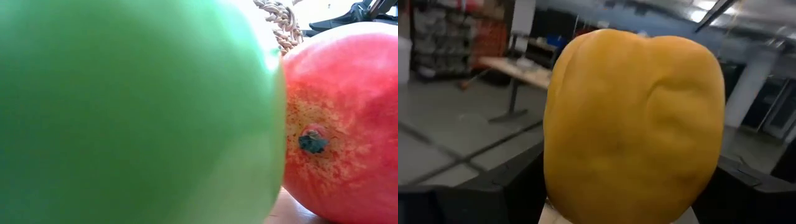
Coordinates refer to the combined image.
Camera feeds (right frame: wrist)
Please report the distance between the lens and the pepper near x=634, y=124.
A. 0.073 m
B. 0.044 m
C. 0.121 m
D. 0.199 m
A.

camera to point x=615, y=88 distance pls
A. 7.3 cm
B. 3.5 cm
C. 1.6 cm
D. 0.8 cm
A.

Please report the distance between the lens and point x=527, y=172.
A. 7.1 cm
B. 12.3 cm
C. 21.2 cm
A.

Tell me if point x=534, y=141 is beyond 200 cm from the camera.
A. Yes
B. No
A.

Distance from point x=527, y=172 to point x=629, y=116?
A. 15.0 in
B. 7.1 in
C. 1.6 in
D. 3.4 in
C.

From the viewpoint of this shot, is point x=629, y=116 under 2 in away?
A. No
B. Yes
A.

